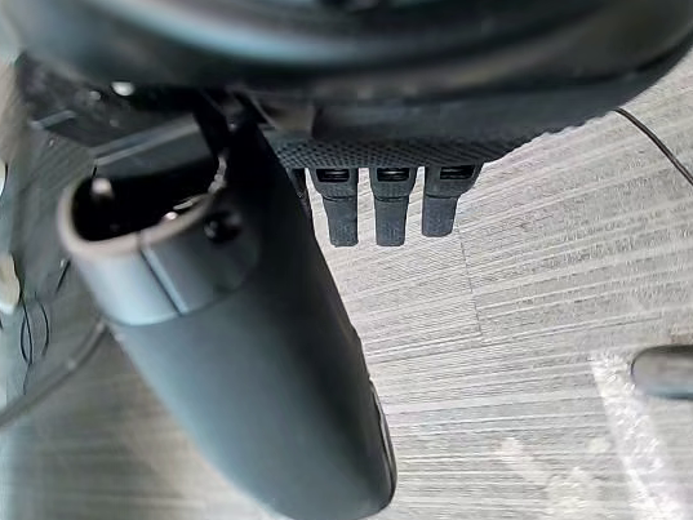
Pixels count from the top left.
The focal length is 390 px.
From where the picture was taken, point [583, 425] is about 53.9 centimetres away.
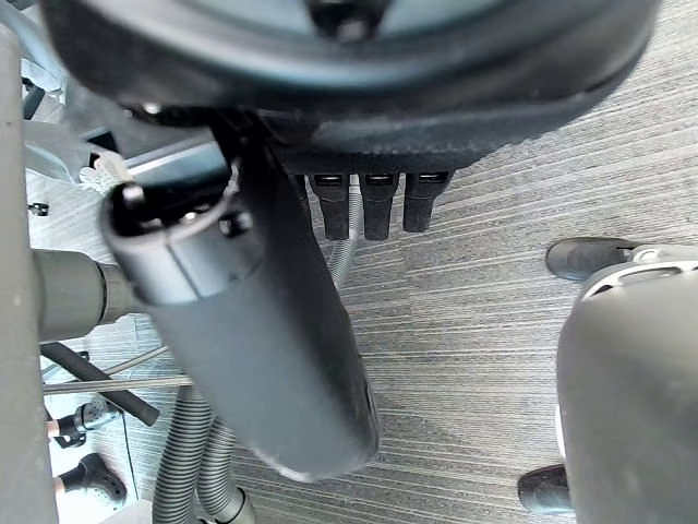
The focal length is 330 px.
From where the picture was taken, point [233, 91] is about 4.7 centimetres away.
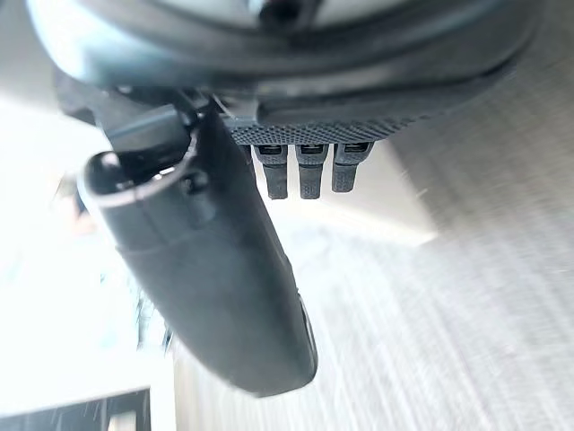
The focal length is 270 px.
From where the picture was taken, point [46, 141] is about 16.3 centimetres away.
